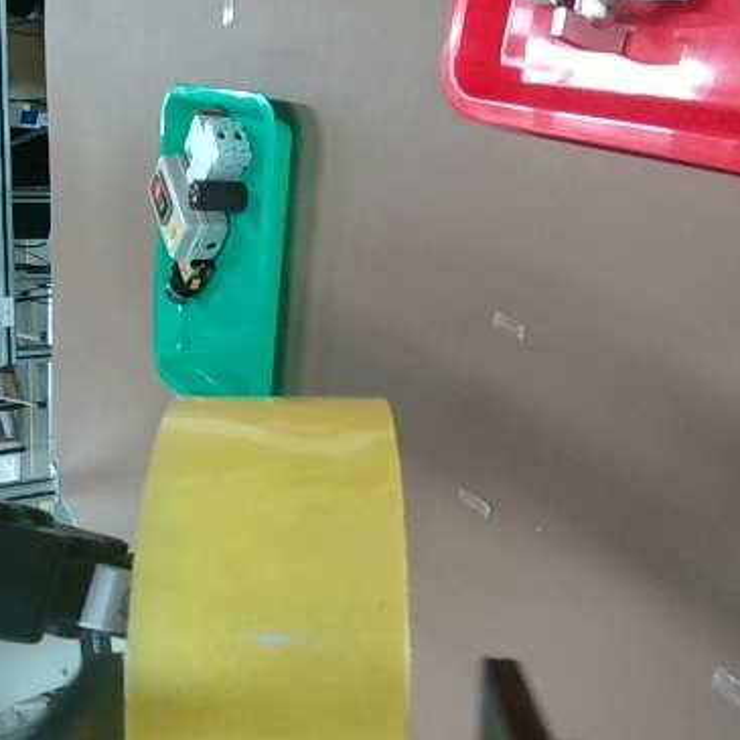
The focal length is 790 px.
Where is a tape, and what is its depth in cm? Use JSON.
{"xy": [266, 686], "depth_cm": 14.3}
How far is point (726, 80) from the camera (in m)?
0.362
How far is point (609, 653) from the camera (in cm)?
46.2
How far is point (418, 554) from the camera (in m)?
0.609
